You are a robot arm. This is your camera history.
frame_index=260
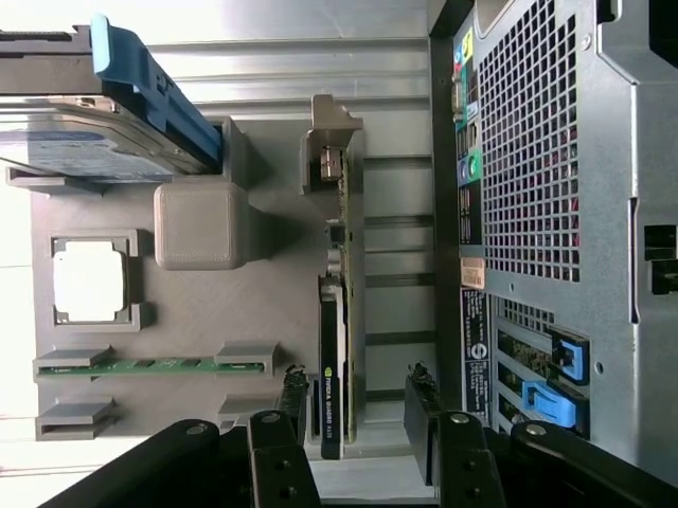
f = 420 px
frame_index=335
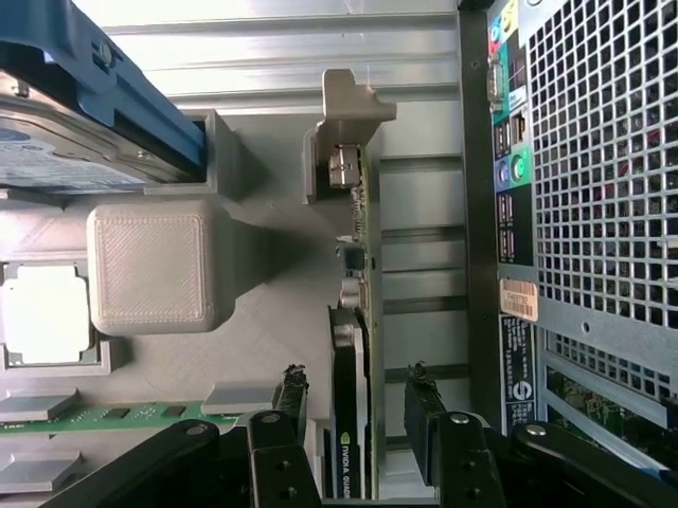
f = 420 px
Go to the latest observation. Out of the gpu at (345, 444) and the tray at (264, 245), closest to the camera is the gpu.
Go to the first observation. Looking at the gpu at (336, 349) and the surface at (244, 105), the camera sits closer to the gpu at (336, 349).
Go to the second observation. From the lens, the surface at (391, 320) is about 0.238 meters away.
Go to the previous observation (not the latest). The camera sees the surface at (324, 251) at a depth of 0.279 meters.
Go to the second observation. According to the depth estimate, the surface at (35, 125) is 0.105 meters from the camera.
